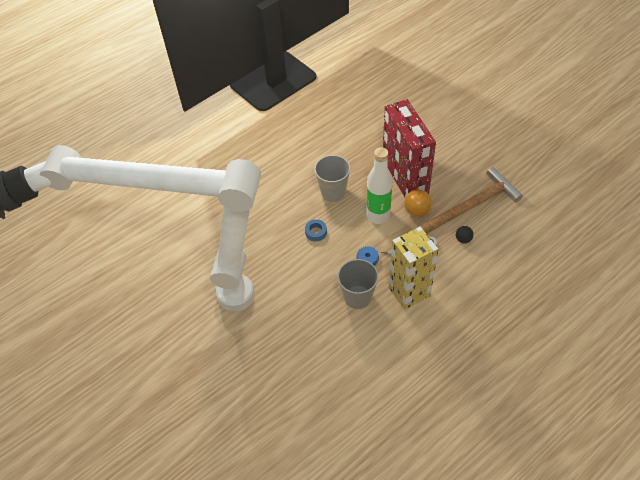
Q: hey which is further back, the box near <412, 267> or the gear near <368, 254>
Answer in a sentence.
A: Of the box near <412, 267> and the gear near <368, 254>, the one with the larger depth is the gear.
Q: Give the depth of the monitor near <241, 45> relative to the camera. Answer in a sentence.
A: The monitor near <241, 45> is at a depth of 6.1 ft.
Q: Give me the depth of the hammer near <475, 200>. Answer in a sentence.
A: The hammer near <475, 200> is at a depth of 5.7 ft.
Q: If you stretched a string from the gear near <368, 254> straight to the hammer near <475, 200>, how long would it be? Answer in a sentence.
A: In the real scene, the gear near <368, 254> and the hammer near <475, 200> are separated by 1.0 ft, point to point.
Q: Find the distance between point <389, 342> and the camera. Answer in a sentence.
A: The camera is separated from point <389, 342> by 5.1 ft.
Q: How far is point <140, 318> from me, looking through this camera? Answer in a sentence.
A: From the lens, point <140, 318> is about 5.3 ft away.
Q: What's the spatial distance between the monitor near <241, 45> and the box near <412, 267>? Answer in a sentence.
A: The 3D distance between the monitor near <241, 45> and the box near <412, 267> comes to 2.7 ft.
Q: Give me the depth of point <271, 97>. Answer in a sentence.
A: Point <271, 97> appears at a camera distance of 6.6 ft.
